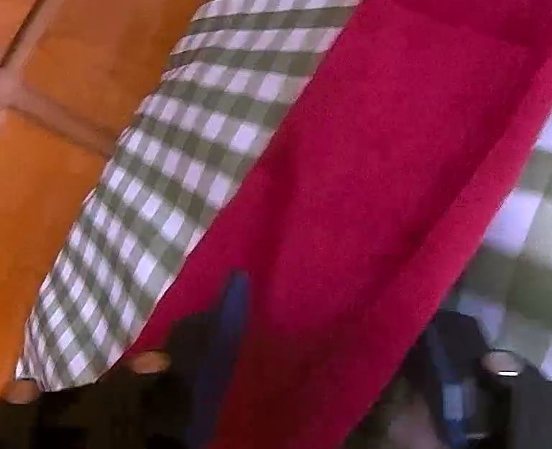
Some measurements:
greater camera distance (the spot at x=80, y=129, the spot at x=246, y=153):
The spot at x=80, y=129
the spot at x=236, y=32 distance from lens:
26.1 cm
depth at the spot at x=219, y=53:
26.8 cm
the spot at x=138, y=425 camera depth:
6.9 cm
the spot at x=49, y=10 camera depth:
32.7 cm
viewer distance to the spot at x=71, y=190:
39.0 cm
